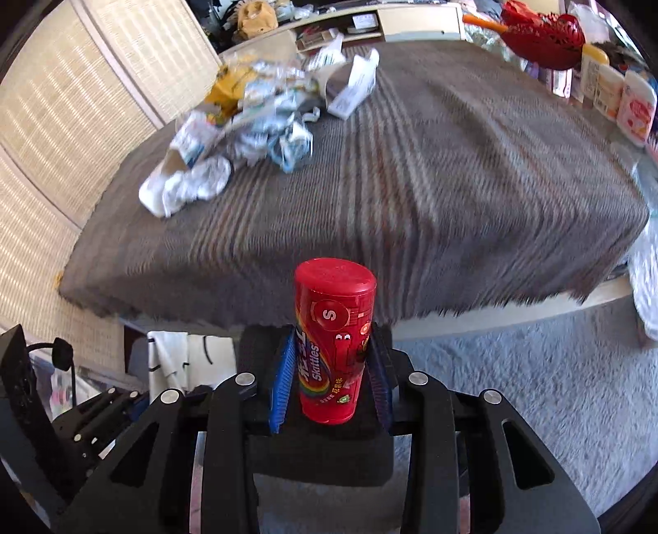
[request] Distance of the red wrapper @ column 334, row 299 from the lens? Say it as you would aloud.
[reply] Four inches.
[request] Is the red wrapper @ column 334, row 299 more than 2 inches wide, edge to edge? True or false?
[reply] False.
[request] Estimate how far the grey shaggy rug @ column 533, row 364 lies from the red wrapper @ column 334, row 299 in the physical scene. Say it as you would aloud.
[reply] Twenty inches.
